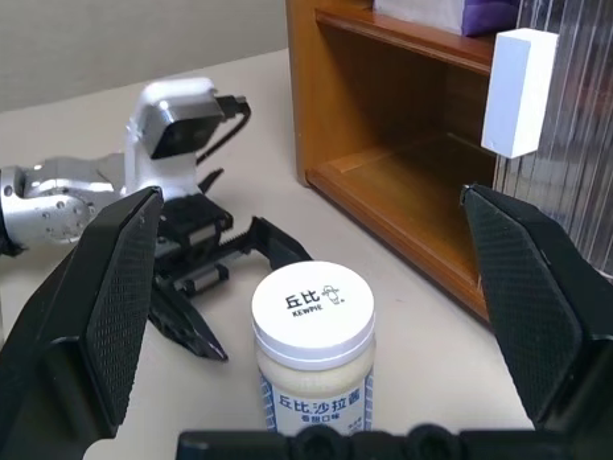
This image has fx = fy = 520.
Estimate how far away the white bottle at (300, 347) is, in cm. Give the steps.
Actual size ≈ 5.1 cm
Edge pixels: (257, 349), (373, 346)
Apparent size = sqrt((373 - 257)^2 + (349 - 346)^2) = 116 px
Depth = focal length * actual size / apparent size = 520 * 5.1 / 116 = 22.9 cm
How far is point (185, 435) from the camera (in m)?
0.062
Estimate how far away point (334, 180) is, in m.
0.442
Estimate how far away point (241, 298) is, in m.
0.369
